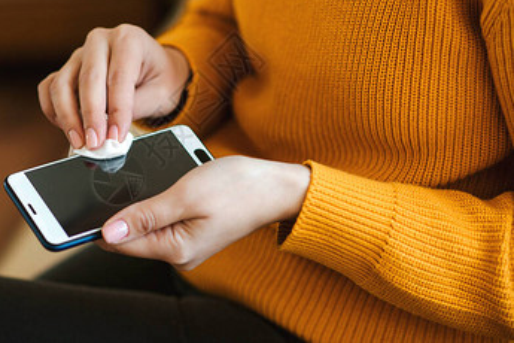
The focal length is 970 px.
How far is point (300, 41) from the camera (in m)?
0.725
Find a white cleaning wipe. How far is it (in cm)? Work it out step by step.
Position in the image: (106, 149)
Opposite edges: (70, 152), (131, 143)
Span in the image = √((131 − 70)² + (152 − 143)²) = 62 px
True span ≈ 4.4 cm
Depth = focal length × true span ÷ span in the image = 970 × 4.4 ÷ 62 = 68.8 cm
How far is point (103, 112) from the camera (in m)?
0.683
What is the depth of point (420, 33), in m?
0.669
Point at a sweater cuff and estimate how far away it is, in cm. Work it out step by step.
Position in the image: (341, 222)
Opposite edges: (315, 260), (371, 181)
Span in the image = √((371 − 315)² + (260 − 181)²) = 97 px
True span ≈ 6.6 cm
Depth = focal length × true span ÷ span in the image = 970 × 6.6 ÷ 97 = 66.0 cm
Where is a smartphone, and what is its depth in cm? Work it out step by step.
Position in the image: (100, 185)
Opposite edges: (23, 215), (203, 145)
Span in the image = √((203 − 23)² + (215 − 145)²) = 193 px
True span ≈ 13.8 cm
Depth = focal length × true span ÷ span in the image = 970 × 13.8 ÷ 193 = 69.4 cm
